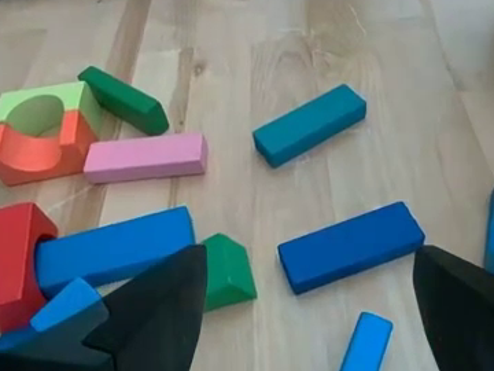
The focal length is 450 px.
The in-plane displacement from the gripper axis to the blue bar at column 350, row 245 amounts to 3.0cm right and 5.3cm down.
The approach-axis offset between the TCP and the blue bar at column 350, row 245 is 10.4cm.
